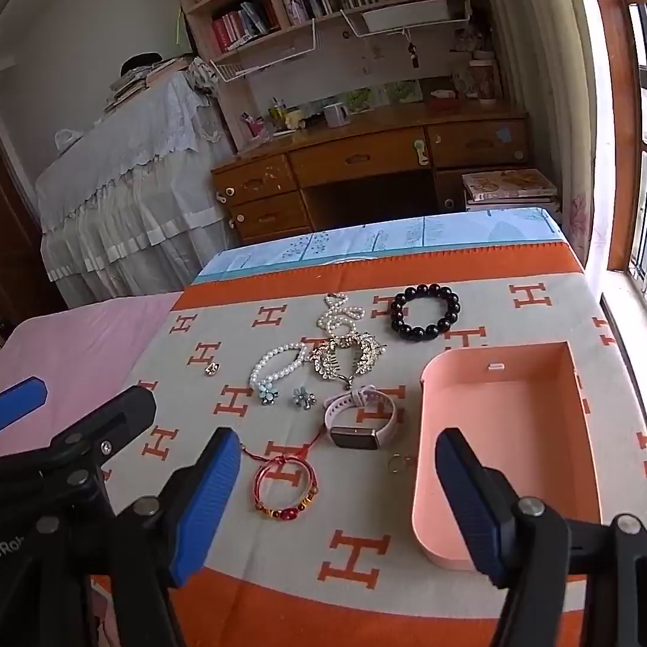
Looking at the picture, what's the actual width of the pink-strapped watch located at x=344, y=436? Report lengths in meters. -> 0.068 m
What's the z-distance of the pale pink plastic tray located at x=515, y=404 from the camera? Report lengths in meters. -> 0.291 m
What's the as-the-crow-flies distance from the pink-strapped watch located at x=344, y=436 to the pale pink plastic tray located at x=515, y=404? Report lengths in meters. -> 0.156 m
